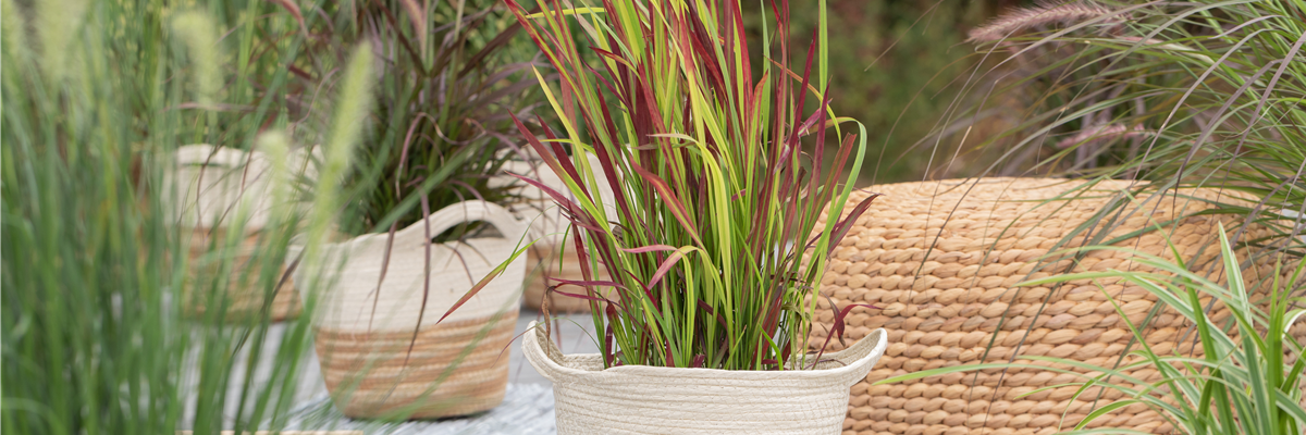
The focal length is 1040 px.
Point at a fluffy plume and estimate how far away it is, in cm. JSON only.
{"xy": [1103, 135], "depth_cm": 120.4}
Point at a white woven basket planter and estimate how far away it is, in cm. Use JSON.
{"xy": [394, 313], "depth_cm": 150.6}
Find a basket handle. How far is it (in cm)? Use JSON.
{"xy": [463, 218], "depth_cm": 148.4}
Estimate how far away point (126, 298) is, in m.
0.639
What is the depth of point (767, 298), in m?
0.995
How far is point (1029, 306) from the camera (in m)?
1.229
